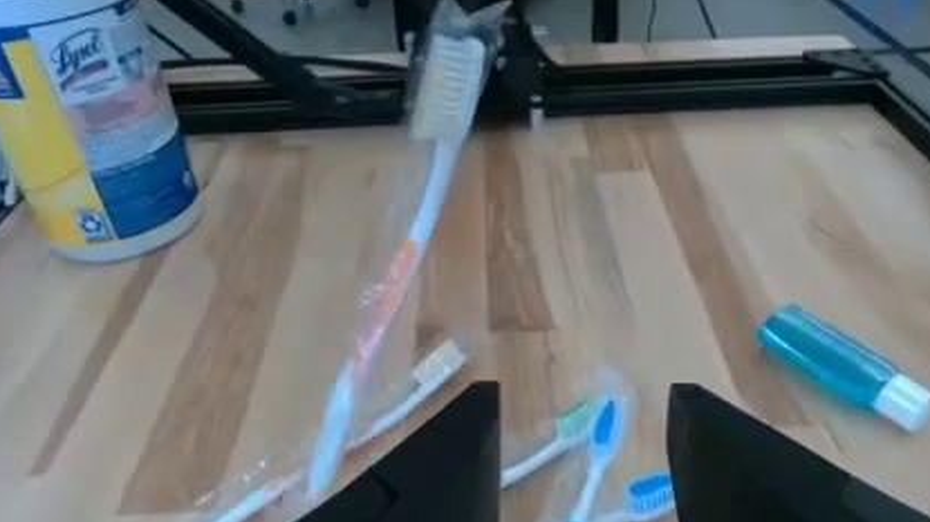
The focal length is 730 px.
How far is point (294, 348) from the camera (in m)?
0.424
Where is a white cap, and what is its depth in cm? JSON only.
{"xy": [906, 399], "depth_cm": 35.7}
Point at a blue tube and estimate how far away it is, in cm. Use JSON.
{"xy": [807, 343], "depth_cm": 39.2}
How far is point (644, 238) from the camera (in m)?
0.507
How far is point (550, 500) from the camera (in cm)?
33.8
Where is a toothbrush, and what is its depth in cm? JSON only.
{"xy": [601, 453], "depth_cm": 33.0}
